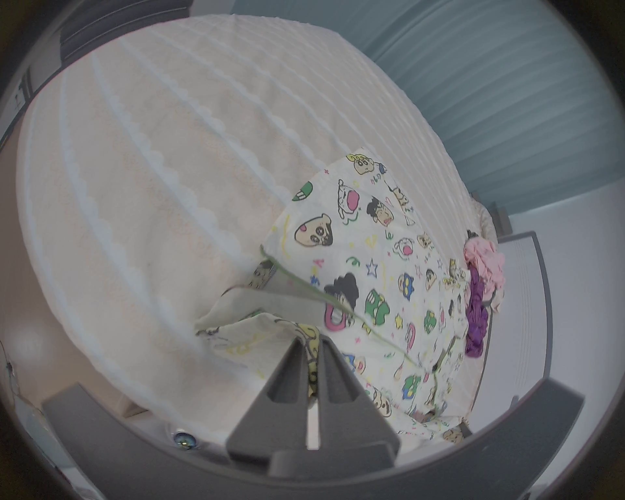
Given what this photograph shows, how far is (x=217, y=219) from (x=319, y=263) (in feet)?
0.349

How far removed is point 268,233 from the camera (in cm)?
15.6

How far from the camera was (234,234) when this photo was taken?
5.63 inches

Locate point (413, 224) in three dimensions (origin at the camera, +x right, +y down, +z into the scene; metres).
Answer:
(0.188, -0.048, 0.281)

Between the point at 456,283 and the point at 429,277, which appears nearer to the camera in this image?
the point at 429,277

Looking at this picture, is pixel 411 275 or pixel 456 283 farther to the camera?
pixel 456 283

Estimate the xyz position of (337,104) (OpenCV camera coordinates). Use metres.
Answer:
(0.053, -0.293, 0.271)

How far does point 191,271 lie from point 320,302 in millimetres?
119

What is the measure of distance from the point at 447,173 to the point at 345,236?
30.89 inches

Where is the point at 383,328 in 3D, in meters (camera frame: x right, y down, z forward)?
(0.096, 0.105, 0.202)

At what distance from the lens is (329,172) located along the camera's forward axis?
211 mm

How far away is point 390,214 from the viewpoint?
0.817ft

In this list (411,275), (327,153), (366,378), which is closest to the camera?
(366,378)

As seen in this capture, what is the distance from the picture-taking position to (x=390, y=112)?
1.363ft

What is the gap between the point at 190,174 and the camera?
0.426ft

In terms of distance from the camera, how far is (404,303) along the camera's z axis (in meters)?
0.240

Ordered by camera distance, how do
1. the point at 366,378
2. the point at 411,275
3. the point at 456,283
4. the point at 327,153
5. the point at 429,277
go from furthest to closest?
the point at 456,283, the point at 429,277, the point at 411,275, the point at 327,153, the point at 366,378

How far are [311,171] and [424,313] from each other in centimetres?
31.3

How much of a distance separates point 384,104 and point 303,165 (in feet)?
1.602

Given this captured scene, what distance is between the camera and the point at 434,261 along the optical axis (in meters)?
0.311

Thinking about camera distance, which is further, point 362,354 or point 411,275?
point 411,275

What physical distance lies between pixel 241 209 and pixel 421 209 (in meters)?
0.375

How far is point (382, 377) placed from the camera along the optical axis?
18.8 centimetres
